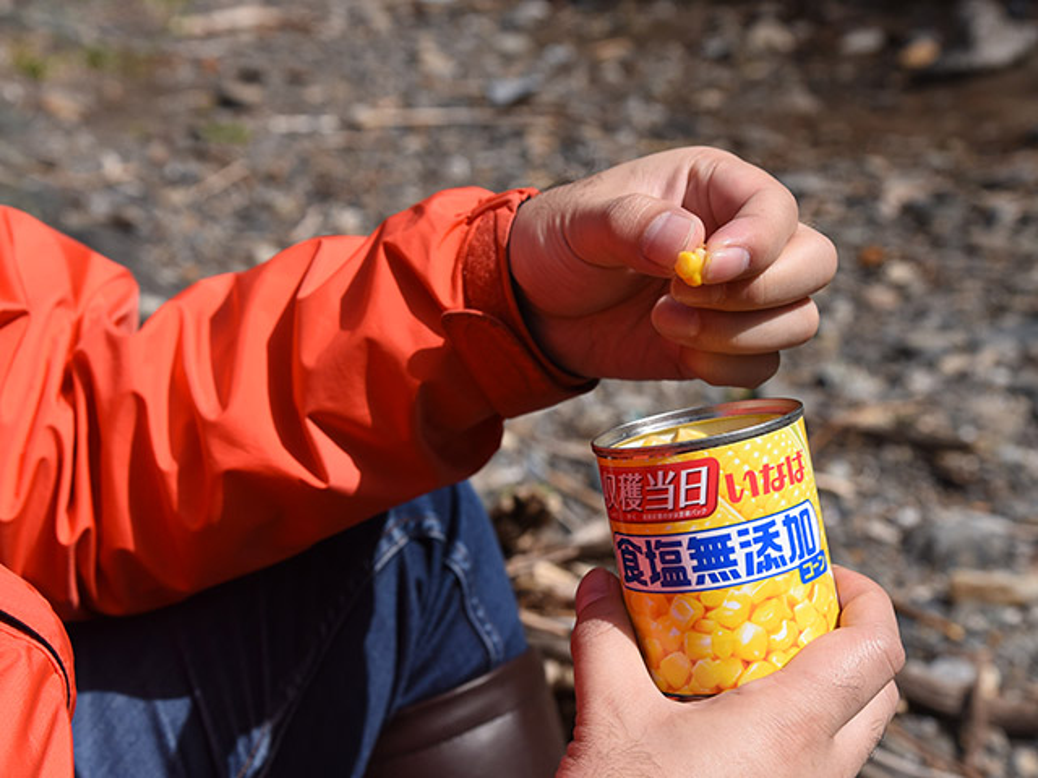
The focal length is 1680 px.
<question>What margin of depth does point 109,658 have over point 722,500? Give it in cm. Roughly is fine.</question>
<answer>10 cm</answer>
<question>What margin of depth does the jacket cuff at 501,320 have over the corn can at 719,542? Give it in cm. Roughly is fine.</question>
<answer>10 cm</answer>
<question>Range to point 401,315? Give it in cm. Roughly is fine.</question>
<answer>58 cm</answer>
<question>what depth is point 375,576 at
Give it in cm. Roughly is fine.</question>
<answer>62 cm</answer>
